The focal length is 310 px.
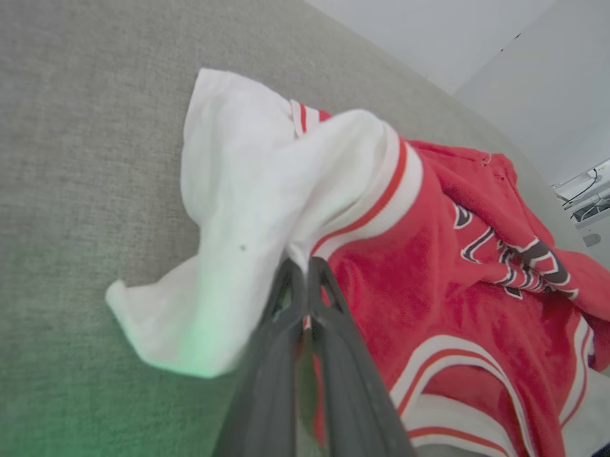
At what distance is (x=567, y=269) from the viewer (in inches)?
9.21

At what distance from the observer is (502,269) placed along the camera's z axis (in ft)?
0.650

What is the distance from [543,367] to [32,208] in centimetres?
29.6

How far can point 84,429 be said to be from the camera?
3.25 inches

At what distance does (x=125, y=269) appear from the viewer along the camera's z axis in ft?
0.332

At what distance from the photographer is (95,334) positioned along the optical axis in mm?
91

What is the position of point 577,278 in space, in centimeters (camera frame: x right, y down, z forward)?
(21.4, 3.9, 24.1)

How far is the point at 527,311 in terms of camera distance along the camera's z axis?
23.1cm

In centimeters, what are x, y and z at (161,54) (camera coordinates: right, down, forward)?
(-7.2, -8.7, 15.3)

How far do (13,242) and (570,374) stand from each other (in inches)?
12.87

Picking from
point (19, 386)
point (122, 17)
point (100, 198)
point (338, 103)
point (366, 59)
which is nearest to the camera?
point (19, 386)

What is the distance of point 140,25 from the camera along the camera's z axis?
6.14 inches

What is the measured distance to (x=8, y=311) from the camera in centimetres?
8.2

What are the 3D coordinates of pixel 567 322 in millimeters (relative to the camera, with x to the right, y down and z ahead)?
(212, 76, 249)

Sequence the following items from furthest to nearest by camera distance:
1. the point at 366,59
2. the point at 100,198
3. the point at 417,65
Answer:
the point at 417,65 → the point at 366,59 → the point at 100,198

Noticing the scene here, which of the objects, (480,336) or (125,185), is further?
(480,336)

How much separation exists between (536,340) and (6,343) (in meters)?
0.291

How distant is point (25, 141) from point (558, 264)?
30.4 cm

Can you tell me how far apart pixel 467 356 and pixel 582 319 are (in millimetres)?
185

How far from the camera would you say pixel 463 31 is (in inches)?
24.13

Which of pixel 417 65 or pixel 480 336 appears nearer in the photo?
pixel 480 336

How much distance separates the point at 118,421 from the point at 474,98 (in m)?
0.933

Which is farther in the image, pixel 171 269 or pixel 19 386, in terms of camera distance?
pixel 171 269
